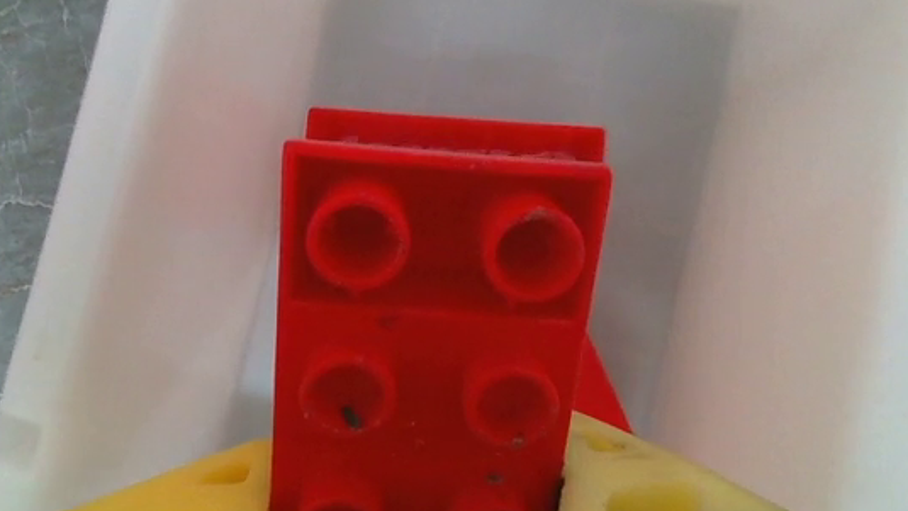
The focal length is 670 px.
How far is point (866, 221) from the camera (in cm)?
9.1
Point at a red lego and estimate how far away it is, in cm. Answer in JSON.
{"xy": [440, 240], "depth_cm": 6.2}
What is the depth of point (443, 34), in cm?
16.7
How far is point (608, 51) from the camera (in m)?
0.163
